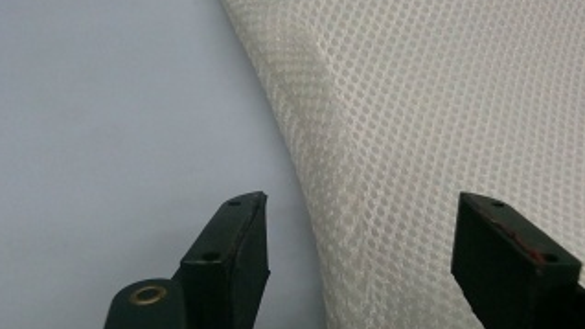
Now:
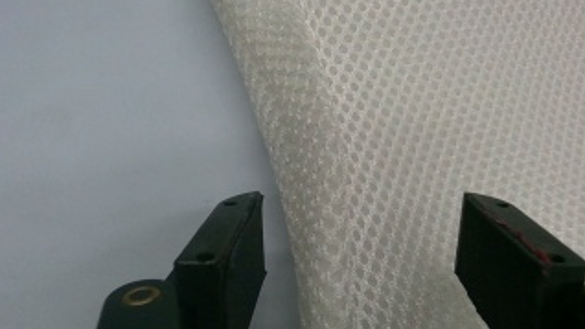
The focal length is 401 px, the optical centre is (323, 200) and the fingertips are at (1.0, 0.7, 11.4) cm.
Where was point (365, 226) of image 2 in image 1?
[379, 227]
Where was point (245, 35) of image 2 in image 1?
[267, 57]
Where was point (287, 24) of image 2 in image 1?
[302, 46]
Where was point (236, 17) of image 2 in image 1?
[258, 43]
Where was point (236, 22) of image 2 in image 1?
[258, 47]
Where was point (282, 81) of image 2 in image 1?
[299, 91]
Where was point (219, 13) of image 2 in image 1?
[243, 40]
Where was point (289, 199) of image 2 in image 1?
[313, 204]
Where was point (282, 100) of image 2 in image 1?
[300, 106]
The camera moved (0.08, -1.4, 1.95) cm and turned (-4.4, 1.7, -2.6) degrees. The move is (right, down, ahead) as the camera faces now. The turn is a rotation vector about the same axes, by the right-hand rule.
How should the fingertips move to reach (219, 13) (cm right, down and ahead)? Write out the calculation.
Same point in image 1: (243, 40)
Lens distortion: small, but the parallax is too slight for a reliable depth
Estimated depth ≈ 14.0 cm
Right of the camera = (x - centre x) × depth / focal length = (219 - 323) × 14.0 / 401 = -3.6 cm
Down from the camera = (y - centre y) × depth / focal length = (13 - 200) × 14.0 / 401 = -6.5 cm
Offset = (right, down, depth) - fingertips = (-3.6, -6.5, 14.0) - (1.0, 0.7, 11.4) = (-4.6, -7.2, 2.6) cm
Between the fingers? no
